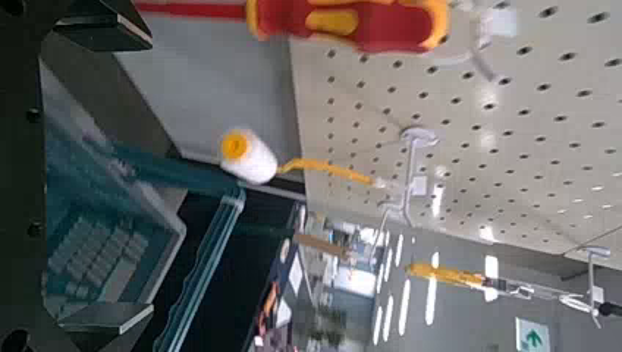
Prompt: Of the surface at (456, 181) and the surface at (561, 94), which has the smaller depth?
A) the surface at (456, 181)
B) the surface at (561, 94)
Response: B)

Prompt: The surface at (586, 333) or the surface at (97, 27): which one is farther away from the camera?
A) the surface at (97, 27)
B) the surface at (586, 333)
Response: B)

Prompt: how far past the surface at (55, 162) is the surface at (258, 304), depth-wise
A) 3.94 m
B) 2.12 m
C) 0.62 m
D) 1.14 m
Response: D)

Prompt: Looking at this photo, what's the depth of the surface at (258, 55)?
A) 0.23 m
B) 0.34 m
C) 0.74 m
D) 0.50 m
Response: B)

